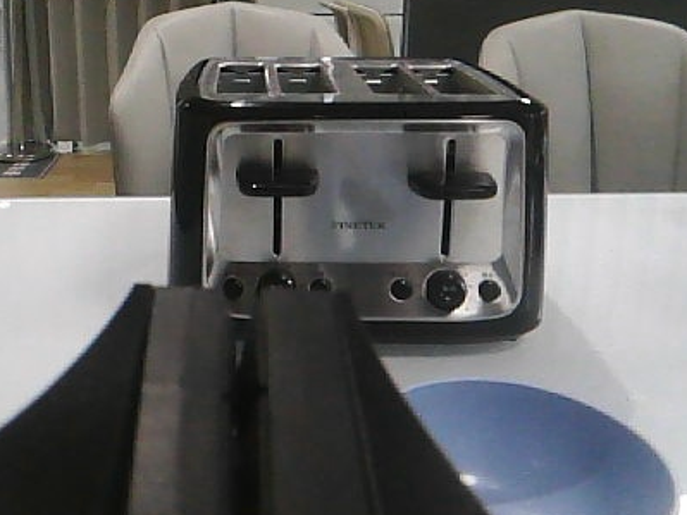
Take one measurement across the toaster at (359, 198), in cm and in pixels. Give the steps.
Physical size ≈ 24.8 cm
Opposite edges: (173, 193), (543, 203)
Size in pixels = √((543 − 173)² + (203 − 193)²) = 370 px
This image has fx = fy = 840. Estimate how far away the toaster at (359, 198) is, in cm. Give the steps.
Distance from the camera = focal length × physical size / size in pixels = 840 × 24.8 / 370 = 56.3 cm
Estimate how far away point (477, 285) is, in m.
0.57
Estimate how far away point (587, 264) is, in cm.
74.1
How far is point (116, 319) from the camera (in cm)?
10.5
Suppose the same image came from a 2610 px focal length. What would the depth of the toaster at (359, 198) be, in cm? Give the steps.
Distance from the camera = focal length × physical size / size in pixels = 2610 × 24.8 / 370 = 174.9 cm
